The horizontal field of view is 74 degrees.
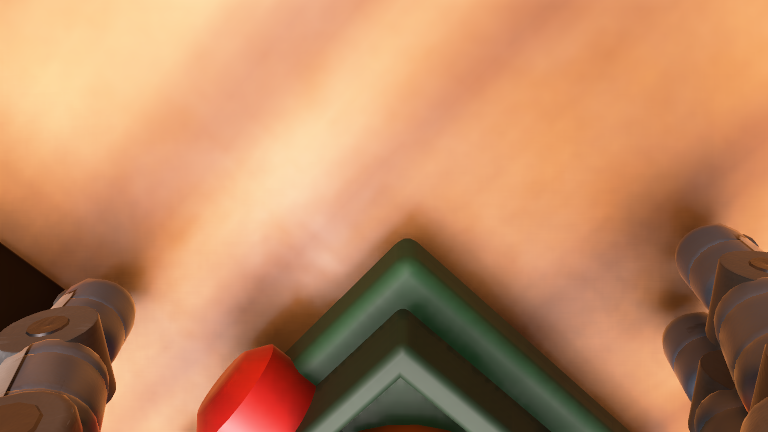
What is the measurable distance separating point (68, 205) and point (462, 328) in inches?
4.16

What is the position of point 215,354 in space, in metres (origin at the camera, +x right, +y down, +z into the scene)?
(-0.048, 0.040, 0.146)

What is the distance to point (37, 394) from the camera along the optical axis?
81 millimetres

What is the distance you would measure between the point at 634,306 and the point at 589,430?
34 millimetres

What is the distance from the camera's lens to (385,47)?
0.385ft

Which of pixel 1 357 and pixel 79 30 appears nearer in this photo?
pixel 1 357

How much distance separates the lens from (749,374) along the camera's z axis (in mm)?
75

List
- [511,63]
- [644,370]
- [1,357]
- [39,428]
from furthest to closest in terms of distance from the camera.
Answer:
[644,370] → [511,63] → [1,357] → [39,428]

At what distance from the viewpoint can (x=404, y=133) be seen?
124 millimetres

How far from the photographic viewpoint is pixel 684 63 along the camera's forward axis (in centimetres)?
11.6

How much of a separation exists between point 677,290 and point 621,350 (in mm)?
22

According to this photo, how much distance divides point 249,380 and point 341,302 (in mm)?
29

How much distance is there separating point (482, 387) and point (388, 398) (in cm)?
2.4

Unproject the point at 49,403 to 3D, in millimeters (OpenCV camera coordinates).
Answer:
(-52, 29, 79)

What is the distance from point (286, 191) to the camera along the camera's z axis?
5.10 inches

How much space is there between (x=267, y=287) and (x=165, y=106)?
53 mm

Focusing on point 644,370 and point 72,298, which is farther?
point 644,370

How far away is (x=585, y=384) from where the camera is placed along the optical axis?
14.5 centimetres

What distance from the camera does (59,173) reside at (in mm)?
130

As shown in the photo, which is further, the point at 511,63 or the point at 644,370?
the point at 644,370

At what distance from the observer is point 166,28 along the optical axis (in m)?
0.12

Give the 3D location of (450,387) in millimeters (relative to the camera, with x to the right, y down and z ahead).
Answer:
(14, 36, 107)

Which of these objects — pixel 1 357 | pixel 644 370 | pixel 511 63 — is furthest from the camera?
pixel 644 370
